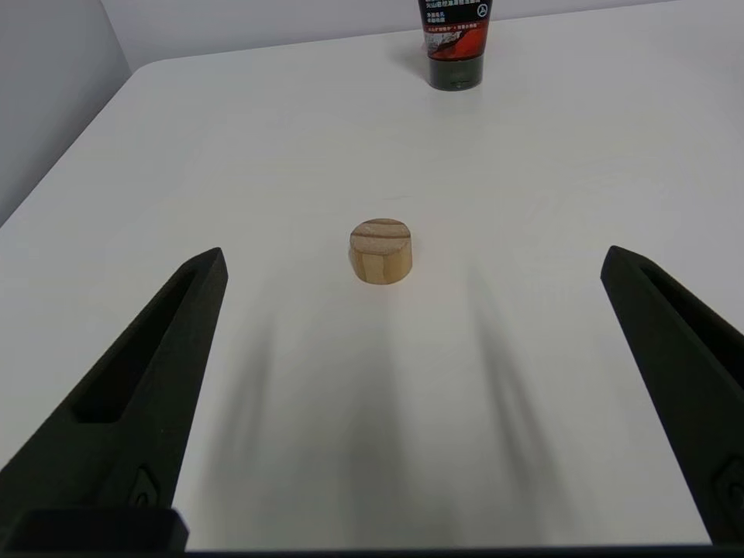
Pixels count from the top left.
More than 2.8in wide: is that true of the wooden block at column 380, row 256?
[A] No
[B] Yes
[A]
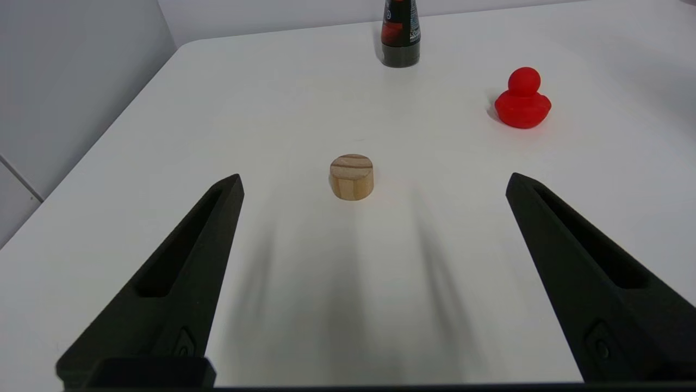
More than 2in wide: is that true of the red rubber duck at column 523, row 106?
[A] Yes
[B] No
[B]
